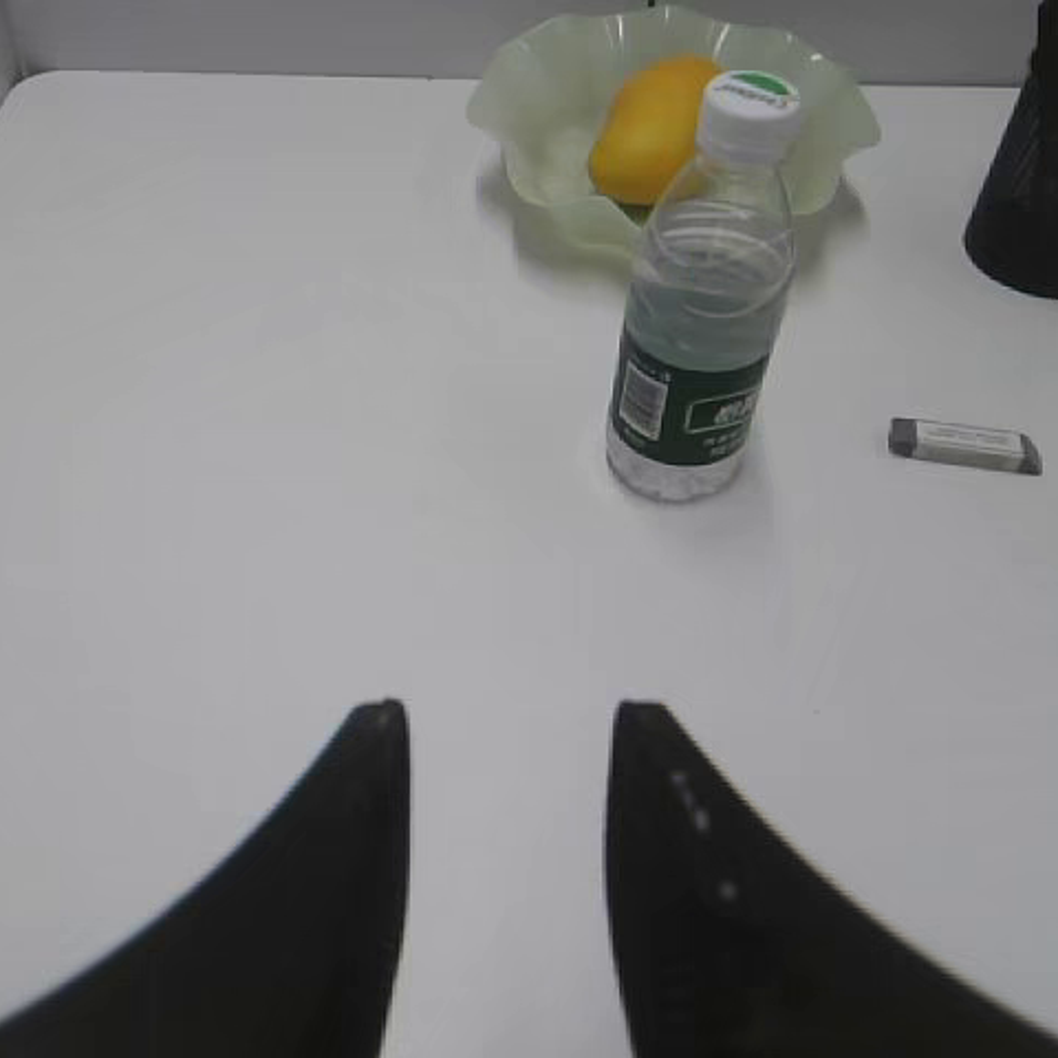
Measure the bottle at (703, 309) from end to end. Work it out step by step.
Physical size ≈ 17.2 cm
Edges: (659, 500), (759, 73)
Size in pixels = √((759 - 659)² + (500 - 73)²) = 439 px
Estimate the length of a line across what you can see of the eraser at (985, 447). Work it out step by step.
Physical size ≈ 6.3 cm
Edges: (889, 435), (1040, 455)
Size in pixels = √((1040 - 889)² + (455 - 435)²) = 152 px
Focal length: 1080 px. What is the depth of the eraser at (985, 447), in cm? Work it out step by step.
Distance = focal length · physical size / size in pixels = 1080 · 6.3 / 152 = 44.8 cm
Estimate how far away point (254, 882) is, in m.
0.08
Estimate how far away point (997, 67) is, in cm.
68.3
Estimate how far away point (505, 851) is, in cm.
35.7
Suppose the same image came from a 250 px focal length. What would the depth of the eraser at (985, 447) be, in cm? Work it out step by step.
Distance = focal length · physical size / size in pixels = 250 · 6.3 / 152 = 10.4 cm
